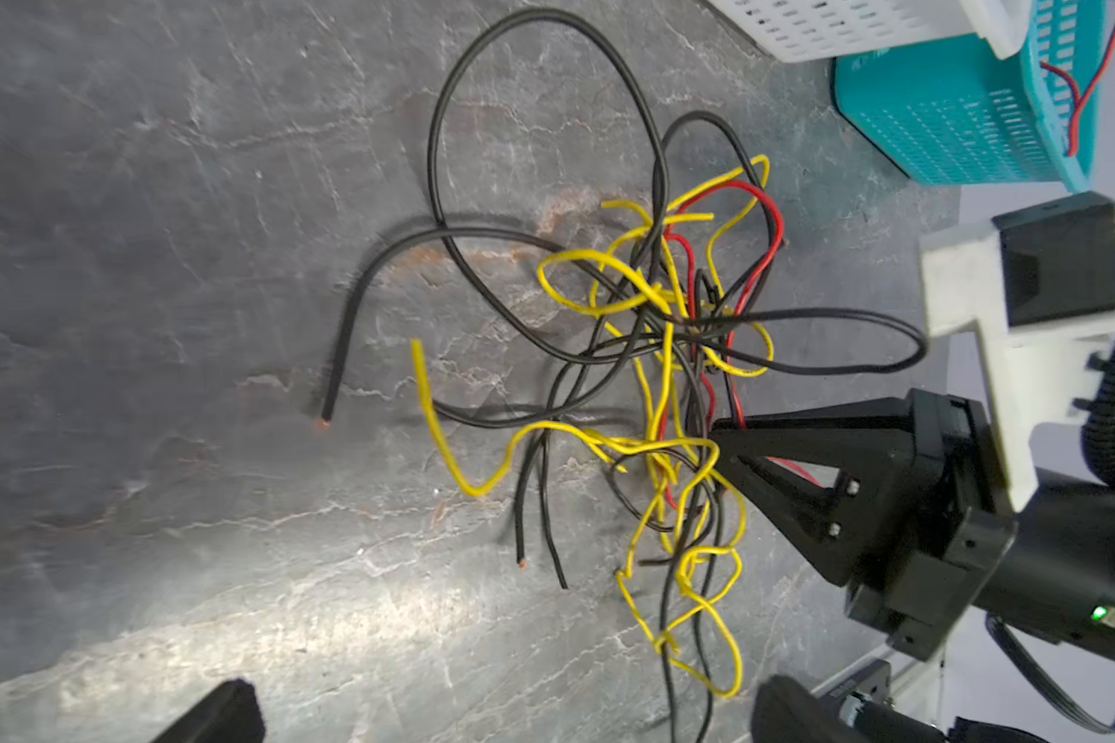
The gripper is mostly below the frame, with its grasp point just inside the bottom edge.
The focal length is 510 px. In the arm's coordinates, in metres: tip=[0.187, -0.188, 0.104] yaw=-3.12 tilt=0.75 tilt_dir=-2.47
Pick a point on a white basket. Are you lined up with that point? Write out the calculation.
White basket: at (803, 22)
Going straight down, the gripper lands at: (324, 578)
Error right in the picture ≈ 0.231 m
Error up in the picture ≈ 0.237 m
Picture right, in the arm's axes = (cos(yaw), sin(yaw)) = (cos(-3.12), sin(-3.12)) = (-1.000, -0.022)
Picture up, in the arm's axes = (-sin(yaw), cos(yaw)) = (0.022, -1.000)
Move = error right × picture right + error up × picture up = 0.231 × (-1.000, -0.022) + 0.237 × (0.022, -1.000) = (-0.226, -0.242) m
Target = tip + move = (0.187, -0.188) + (-0.226, -0.242) = (-0.039, -0.430) m
Length of the move = √((-0.226)² + (-0.242)²) = 0.331 m
Lined up (within 0.02 m)? 0.331 ≥ 0.02, so no
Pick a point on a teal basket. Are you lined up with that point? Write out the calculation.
Teal basket: at (967, 116)
Going straight down, the gripper lands at: (324, 578)
Error right in the picture ≈ 0.387 m
Error up in the picture ≈ 0.228 m
Picture right, in the arm's axes = (cos(yaw), sin(yaw)) = (cos(-3.12), sin(-3.12)) = (-1.000, -0.022)
Picture up, in the arm's axes = (-sin(yaw), cos(yaw)) = (0.022, -1.000)
Move = error right × picture right + error up × picture up = 0.387 × (-1.000, -0.022) + 0.228 × (0.022, -1.000) = (-0.382, -0.237) m
Target = tip + move = (0.187, -0.188) + (-0.382, -0.237) = (-0.195, -0.425) m
Length of the move = √((-0.382)² + (-0.237)²) = 0.450 m
Lined up (within 0.02 m)? 0.450 ≥ 0.02, so no
